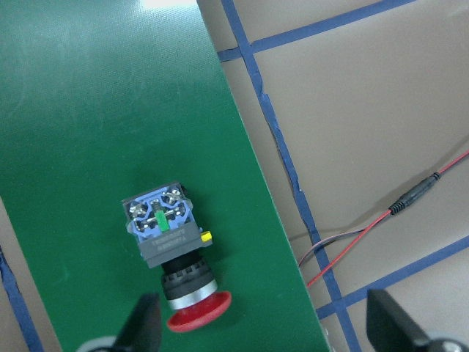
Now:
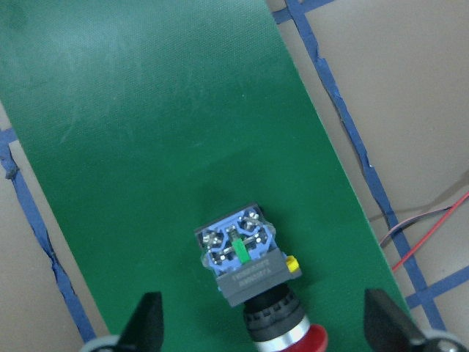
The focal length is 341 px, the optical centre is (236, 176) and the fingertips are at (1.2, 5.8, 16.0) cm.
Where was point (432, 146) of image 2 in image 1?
[354, 177]
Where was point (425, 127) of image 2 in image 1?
[349, 162]
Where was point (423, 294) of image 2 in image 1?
[338, 303]
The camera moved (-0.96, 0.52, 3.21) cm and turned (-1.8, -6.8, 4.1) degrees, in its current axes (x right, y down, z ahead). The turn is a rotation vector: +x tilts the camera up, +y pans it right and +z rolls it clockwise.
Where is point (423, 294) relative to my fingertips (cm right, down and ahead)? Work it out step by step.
Same point in image 1: (338, 303)
Lens distortion: small
With the camera's turn undone = (338, 303) rotated by (1.8, 6.8, -4.1) degrees = (391, 287)
Disparity in x = 391 - 423 = -32 px
Pixels from centre = 391 - 236 = 155 px
Depth = (focal length * move right - pixels from centre * move ahead) / disparity = (341 * (-0.96) - 155 * 3.21) / (-32) = (-327.36 - 497.55) / (-32) = -824.91 / (-32) = 25.8 cm
Right of the camera = (x - centre x) * depth / focal length = (423 - 236) * 25.8 / 341 = 14.1 cm
Down from the camera = (y - centre y) * depth / focal length = (294 - 176) * 25.8 / 341 = 8.9 cm
Offset = (right, down, depth) - fingertips = (14.1, 8.9, 25.8) - (1.2, 5.8, 16.0) = (12.9, 3.1, 9.8) cm
Between the fingers? no
